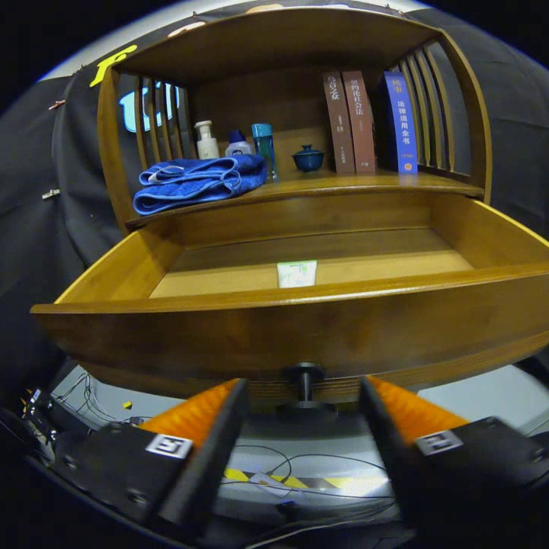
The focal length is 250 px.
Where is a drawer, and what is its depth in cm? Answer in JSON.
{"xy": [313, 324], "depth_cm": 11.6}
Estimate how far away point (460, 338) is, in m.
0.125
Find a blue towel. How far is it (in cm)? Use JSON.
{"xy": [195, 183], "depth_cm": 28.3}
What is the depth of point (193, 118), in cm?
45.9
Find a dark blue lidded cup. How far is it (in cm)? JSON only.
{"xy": [308, 158], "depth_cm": 44.4}
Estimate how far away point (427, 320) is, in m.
0.116
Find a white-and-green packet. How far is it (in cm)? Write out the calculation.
Location: (296, 273)
Endpoints: (277, 275), (316, 273)
Apparent size = √((316 − 277)² + (275 − 273)²) = 39 px
True size ≈ 4.9 cm
Depth = focal length × true size / apparent size = 250 × 4.9 / 39 = 31.4 cm
